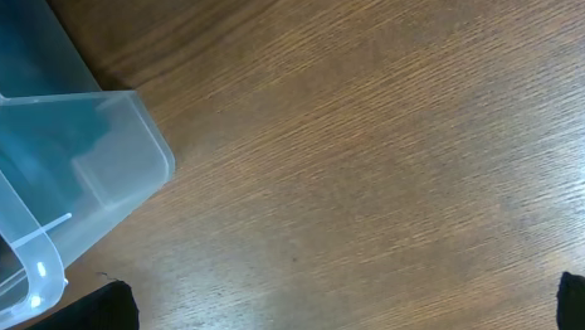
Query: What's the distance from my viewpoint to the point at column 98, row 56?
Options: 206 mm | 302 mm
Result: 302 mm
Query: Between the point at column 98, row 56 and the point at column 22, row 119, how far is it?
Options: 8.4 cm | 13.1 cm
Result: 8.4 cm
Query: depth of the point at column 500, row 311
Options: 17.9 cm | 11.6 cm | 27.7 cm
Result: 27.7 cm
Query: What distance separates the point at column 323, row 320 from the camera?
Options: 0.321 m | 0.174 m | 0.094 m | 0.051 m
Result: 0.321 m
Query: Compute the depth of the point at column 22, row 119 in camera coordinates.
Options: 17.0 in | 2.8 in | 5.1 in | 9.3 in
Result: 9.3 in
